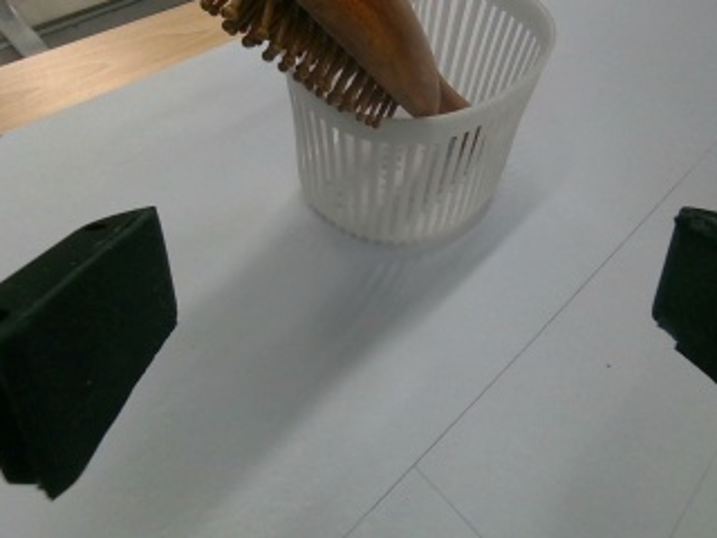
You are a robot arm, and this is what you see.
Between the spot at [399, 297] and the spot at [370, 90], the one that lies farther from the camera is the spot at [399, 297].
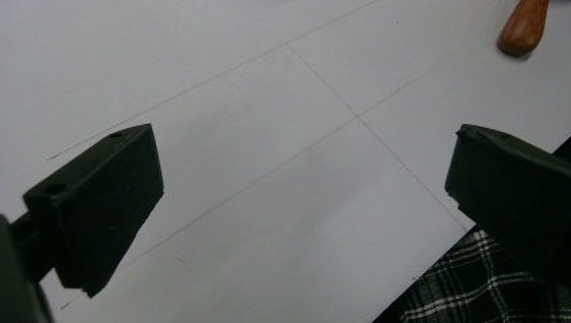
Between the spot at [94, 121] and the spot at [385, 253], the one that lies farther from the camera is the spot at [94, 121].
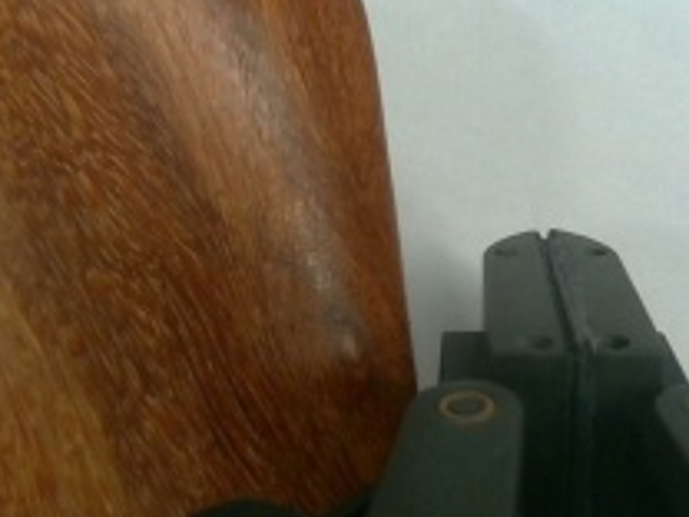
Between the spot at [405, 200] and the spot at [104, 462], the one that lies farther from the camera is the spot at [405, 200].
